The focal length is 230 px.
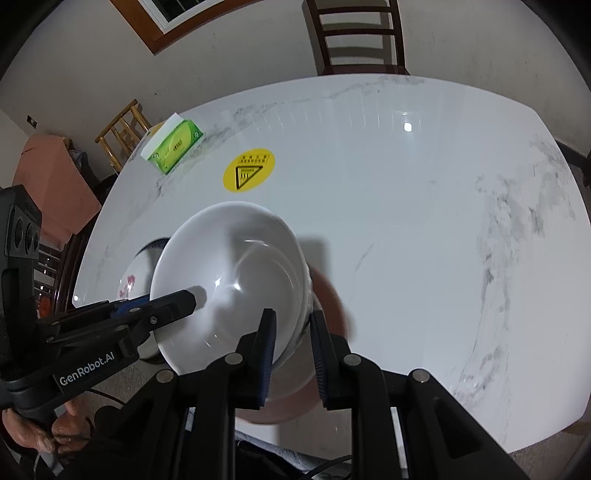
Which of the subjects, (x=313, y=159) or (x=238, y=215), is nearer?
(x=238, y=215)

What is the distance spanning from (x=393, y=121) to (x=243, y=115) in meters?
0.33

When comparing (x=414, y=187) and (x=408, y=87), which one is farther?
(x=408, y=87)

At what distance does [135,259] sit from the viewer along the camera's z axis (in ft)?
1.04

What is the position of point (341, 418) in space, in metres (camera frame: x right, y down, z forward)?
(0.052, 0.174, 0.192)

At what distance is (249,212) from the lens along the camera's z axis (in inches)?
5.63

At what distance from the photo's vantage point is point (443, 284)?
20.9 cm

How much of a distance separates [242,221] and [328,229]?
0.486ft

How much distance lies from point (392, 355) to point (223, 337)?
0.17m

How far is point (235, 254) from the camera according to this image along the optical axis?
17.2 cm

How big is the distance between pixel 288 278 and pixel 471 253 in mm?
221

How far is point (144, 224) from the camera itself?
413 mm

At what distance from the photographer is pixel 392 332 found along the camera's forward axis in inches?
8.33

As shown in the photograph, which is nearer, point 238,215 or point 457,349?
point 238,215

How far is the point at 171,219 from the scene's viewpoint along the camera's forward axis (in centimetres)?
38.3

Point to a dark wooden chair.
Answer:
(360, 37)

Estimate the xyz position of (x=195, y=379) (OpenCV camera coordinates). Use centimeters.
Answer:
(-3.6, 4.6, 7.1)

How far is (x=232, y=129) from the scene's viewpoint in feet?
1.43
